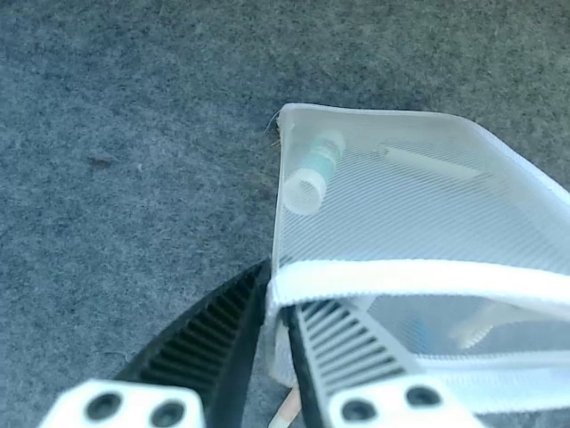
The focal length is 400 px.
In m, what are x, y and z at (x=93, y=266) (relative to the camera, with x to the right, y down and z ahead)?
(-0.135, 0.036, 0.285)

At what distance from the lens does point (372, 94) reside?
29.9 centimetres

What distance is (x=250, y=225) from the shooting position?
28.9 cm

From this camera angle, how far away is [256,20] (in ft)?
1.00

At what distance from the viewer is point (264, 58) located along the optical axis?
302 millimetres

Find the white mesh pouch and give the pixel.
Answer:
(419, 215)

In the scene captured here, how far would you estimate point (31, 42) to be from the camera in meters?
0.30

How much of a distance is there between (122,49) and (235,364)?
283mm

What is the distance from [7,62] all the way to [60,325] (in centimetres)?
19.9

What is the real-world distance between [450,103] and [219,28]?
18.2 cm

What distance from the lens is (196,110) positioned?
11.71 inches

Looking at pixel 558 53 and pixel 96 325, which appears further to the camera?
pixel 558 53

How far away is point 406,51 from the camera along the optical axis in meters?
0.30

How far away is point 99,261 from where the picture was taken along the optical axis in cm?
28.5

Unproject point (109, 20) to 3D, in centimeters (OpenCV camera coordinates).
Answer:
(-13.3, -14.7, 30.4)

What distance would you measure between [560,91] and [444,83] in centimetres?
8.7
